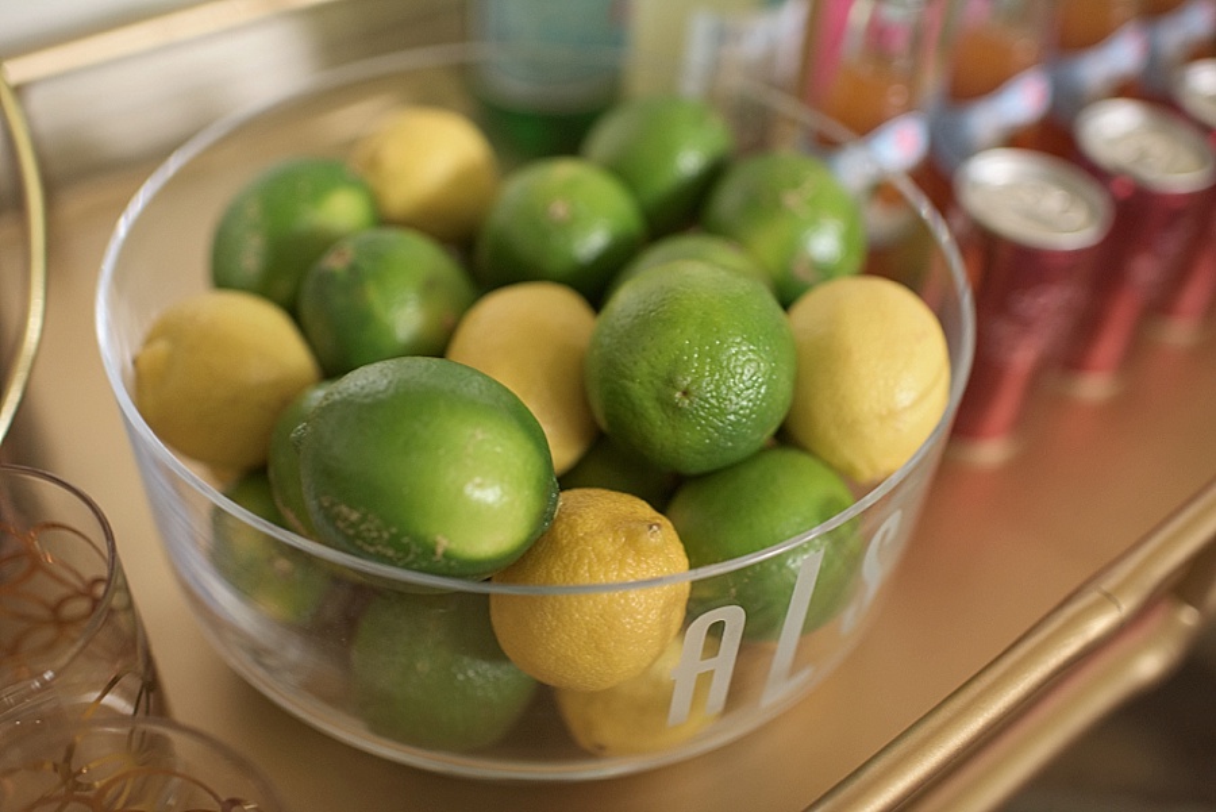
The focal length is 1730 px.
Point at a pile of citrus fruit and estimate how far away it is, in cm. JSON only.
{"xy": [546, 407], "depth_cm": 45.9}
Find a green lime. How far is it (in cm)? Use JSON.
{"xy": [426, 466], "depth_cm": 39.8}
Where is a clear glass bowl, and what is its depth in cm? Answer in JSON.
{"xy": [319, 639], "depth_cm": 43.1}
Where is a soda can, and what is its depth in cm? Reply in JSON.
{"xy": [1022, 277], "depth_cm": 54.7}
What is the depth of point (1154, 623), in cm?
58.2
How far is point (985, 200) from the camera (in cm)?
56.4
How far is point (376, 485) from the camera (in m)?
0.398
